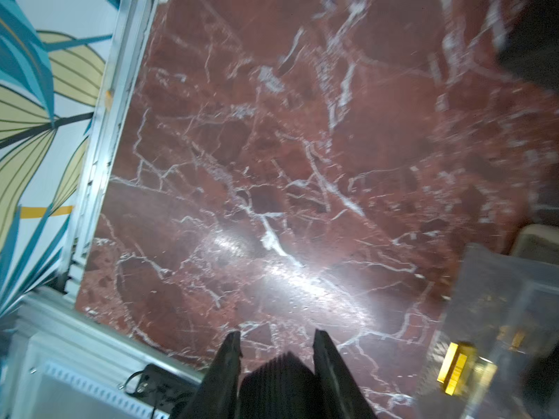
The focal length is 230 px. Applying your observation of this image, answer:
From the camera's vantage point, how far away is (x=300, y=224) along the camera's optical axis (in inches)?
11.97

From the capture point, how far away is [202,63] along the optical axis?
0.262 m

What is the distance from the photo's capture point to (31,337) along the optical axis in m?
0.374

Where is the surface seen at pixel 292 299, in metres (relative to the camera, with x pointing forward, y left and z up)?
(0.334, -0.019, -0.120)

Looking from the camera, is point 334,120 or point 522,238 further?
point 522,238

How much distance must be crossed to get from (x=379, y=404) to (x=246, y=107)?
1.500ft

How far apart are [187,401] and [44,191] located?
1.163ft

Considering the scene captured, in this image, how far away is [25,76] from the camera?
0.234 metres

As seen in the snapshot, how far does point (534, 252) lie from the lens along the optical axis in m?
0.295

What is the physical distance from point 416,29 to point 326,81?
0.099m

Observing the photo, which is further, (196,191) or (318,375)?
(196,191)

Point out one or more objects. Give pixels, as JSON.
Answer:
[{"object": "dark mouse", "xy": [278, 384]}]

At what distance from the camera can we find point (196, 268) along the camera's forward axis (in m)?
0.330

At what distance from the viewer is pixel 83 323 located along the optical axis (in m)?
0.366

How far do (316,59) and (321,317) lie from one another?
31.0cm

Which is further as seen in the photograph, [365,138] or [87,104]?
[87,104]

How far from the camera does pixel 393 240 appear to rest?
11.91 inches

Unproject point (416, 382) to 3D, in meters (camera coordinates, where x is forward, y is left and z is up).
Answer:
(0.358, -0.207, -0.246)
